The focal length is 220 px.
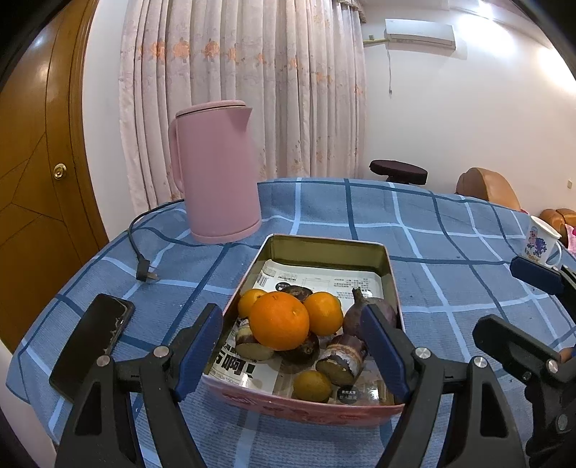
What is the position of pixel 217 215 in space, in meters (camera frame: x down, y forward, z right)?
(-0.053, 0.340, -0.117)

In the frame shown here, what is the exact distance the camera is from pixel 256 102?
104.5cm

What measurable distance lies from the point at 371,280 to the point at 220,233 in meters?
0.244

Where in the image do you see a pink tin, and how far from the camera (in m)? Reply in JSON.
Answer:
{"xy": [324, 246], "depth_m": 0.278}

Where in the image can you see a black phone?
[94,346]

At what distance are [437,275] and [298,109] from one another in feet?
4.462

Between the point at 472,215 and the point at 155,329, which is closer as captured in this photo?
the point at 155,329

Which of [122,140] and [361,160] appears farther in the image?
[361,160]

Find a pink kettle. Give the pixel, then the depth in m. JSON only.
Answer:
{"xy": [220, 180], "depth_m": 0.316}

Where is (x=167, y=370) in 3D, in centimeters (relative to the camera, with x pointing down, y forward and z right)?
(4.4, 6.1, -4.4)

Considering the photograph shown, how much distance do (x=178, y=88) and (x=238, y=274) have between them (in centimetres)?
90.8

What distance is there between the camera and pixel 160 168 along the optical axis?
0.747 metres

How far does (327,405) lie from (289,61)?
5.168 feet

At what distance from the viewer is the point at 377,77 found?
1877 millimetres

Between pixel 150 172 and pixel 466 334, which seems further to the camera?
pixel 150 172

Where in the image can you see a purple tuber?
(386,307)

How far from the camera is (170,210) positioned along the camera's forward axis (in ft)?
1.410

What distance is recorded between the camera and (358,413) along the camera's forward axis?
0.344 ft

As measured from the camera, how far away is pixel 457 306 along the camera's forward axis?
8.56 inches

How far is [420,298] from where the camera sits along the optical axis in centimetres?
23.7

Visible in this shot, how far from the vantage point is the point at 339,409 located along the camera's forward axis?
0.344ft
